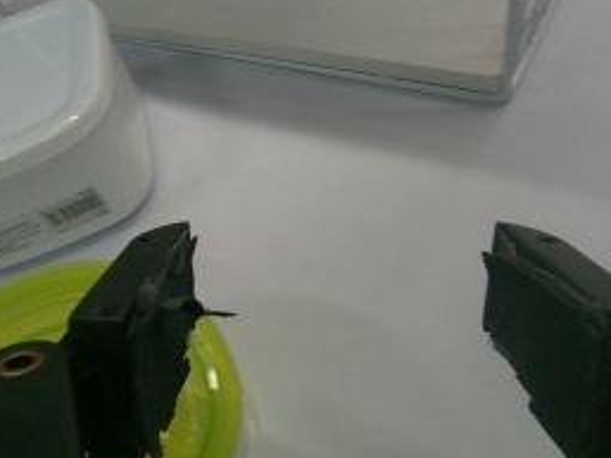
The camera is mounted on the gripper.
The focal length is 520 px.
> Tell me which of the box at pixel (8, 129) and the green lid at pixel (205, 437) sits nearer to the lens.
Going with the green lid.
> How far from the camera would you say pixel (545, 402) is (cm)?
8.2 centimetres or so.
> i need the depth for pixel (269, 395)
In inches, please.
Its depth is about 7.2 inches.
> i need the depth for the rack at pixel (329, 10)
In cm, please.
The camera is 29.2 centimetres from the rack at pixel (329, 10).
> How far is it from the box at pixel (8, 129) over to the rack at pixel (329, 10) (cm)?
Around 18.0 centimetres.
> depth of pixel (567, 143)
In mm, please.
Estimated at 220 millimetres.
